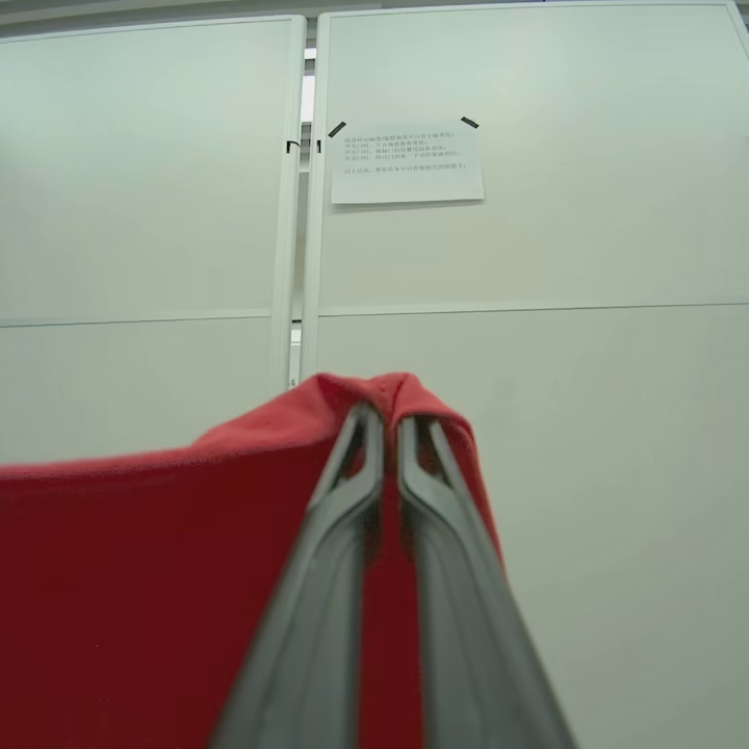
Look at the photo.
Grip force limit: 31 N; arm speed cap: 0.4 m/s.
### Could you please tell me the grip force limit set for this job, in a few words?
31 N

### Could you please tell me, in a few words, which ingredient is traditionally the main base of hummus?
Chickpeas

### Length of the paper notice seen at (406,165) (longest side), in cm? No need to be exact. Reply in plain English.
around 31cm

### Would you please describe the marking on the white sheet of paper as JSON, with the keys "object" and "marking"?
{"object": "white sheet of paper", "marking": "lines of small printed text"}

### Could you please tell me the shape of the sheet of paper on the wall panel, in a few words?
Roughly rectangular

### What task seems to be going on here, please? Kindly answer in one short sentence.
The gripper seems to be holding up a piece of red fabric.

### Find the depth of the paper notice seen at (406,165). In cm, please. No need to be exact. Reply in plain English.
Roughly 107cm from the viewpoint.

